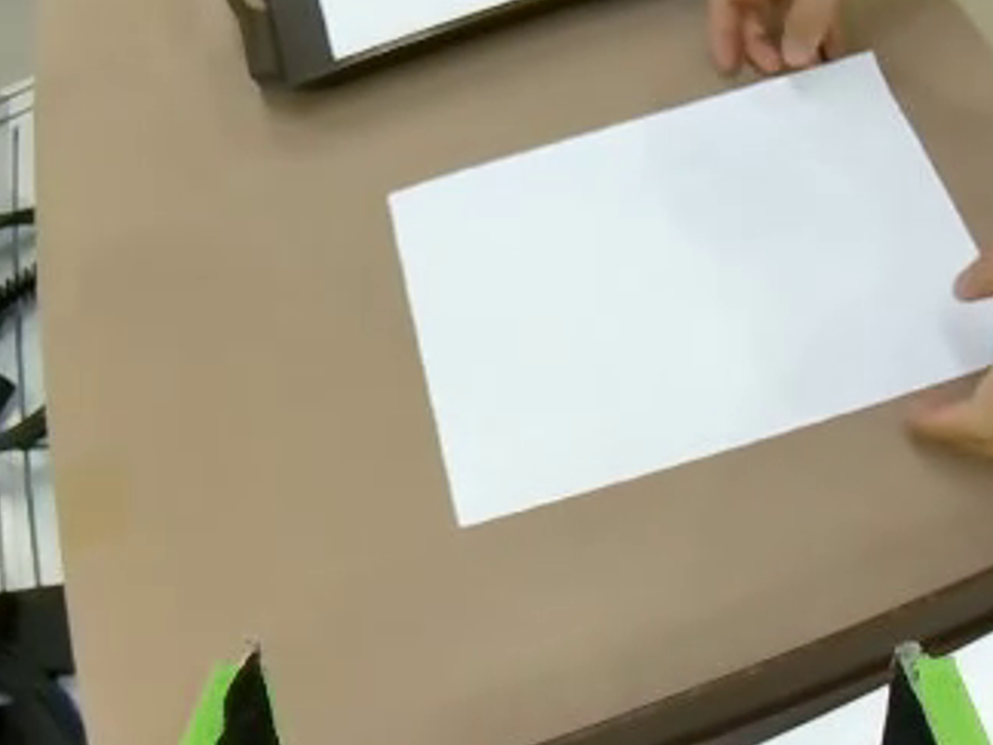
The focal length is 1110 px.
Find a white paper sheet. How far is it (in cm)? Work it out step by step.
Location: (675, 286)
Edge pixels: (424, 361), (950, 204)
Size in the image = sqrt((950 - 424)^2 + (361 - 204)^2) = 549 px
Actual size ≈ 29.3 cm
Depth = focal length * actual size / size in the image = 1110 * 29.3 / 549 = 59.2 cm
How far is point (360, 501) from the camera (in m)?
0.537
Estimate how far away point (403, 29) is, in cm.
68.2
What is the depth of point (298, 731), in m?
0.486
